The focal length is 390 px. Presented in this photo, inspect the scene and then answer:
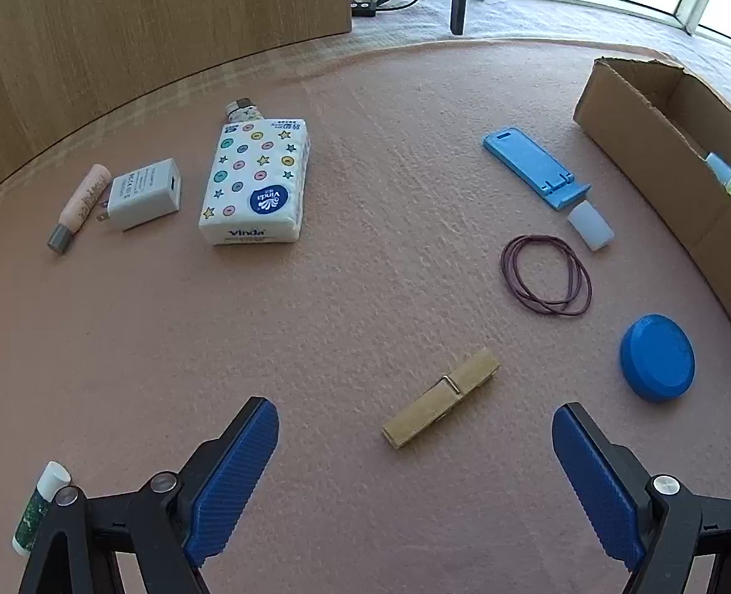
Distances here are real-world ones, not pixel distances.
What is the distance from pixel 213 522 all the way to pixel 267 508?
0.284ft

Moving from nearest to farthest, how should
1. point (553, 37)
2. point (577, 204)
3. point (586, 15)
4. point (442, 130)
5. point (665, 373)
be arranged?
1. point (665, 373)
2. point (577, 204)
3. point (442, 130)
4. point (553, 37)
5. point (586, 15)

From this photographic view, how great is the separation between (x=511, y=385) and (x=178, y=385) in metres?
0.16

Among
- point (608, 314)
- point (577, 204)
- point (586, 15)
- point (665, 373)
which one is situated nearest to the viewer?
point (665, 373)

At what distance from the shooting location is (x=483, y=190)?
8.99 inches

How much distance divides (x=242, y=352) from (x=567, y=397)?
0.16m

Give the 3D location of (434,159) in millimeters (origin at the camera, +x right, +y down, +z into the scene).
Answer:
(45, -91, 242)

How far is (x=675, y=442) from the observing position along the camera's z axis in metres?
0.15

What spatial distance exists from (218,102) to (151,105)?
84 mm

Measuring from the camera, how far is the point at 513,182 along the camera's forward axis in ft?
0.76

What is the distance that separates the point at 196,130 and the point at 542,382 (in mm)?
302

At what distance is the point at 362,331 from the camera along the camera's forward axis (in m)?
0.19

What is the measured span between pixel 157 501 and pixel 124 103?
0.40 metres

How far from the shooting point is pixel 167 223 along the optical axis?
223 mm

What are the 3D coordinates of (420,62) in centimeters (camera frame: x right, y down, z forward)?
(4.5, -22.0, 31.0)

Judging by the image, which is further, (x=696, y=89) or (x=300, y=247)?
(x=696, y=89)

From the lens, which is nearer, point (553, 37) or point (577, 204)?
point (577, 204)

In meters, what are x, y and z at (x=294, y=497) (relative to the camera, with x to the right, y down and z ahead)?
(-0.033, 0.086, 0.149)

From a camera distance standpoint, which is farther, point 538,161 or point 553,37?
point 553,37

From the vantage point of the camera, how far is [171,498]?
68mm

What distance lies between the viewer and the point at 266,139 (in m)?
0.20

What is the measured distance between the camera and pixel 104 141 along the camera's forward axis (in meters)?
0.28

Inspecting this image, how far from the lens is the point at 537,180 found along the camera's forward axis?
0.746 ft
